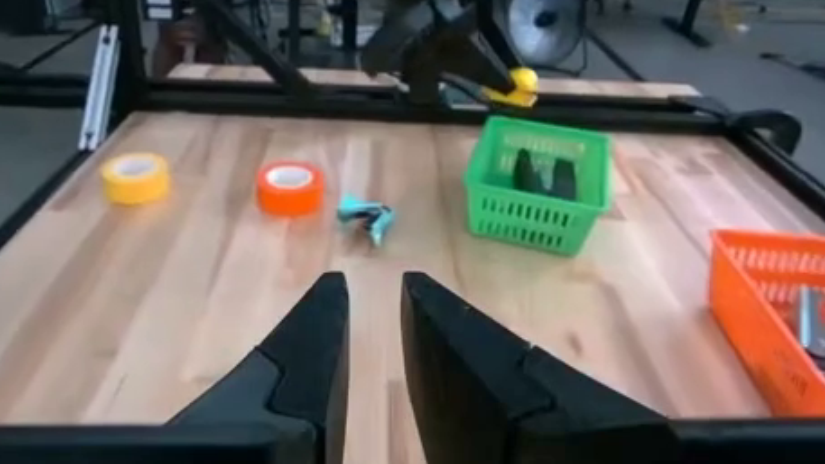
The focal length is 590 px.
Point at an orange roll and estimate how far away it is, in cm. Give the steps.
Pixel: (287, 179)
Opposite edges: (257, 188), (322, 188)
Apparent size = 322 − 257 = 65 px
True size ≈ 5.9 cm
Distance from the camera = focal length × true size ÷ apparent size = 590 × 5.9 ÷ 65 = 53.6 cm
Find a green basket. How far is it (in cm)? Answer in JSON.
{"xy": [528, 219], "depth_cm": 47.7}
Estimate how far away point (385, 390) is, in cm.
36.4
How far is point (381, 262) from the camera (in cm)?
47.5
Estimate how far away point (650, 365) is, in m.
0.38
